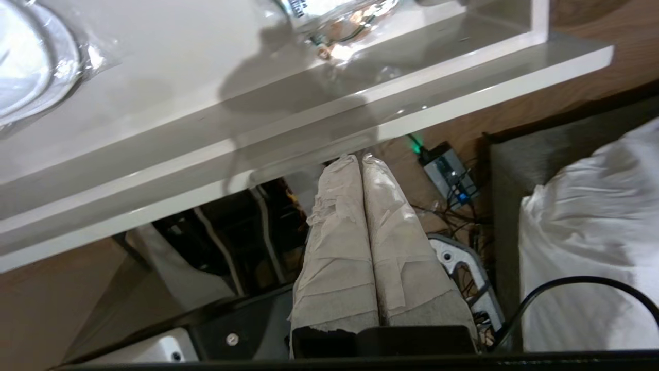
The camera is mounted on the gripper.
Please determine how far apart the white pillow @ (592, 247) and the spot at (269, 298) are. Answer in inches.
22.6
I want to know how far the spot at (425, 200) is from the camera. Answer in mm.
1024
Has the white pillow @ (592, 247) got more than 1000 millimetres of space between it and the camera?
No
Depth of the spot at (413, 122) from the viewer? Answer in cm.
29.3
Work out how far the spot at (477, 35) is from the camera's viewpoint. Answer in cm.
35.3
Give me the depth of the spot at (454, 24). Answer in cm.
40.8
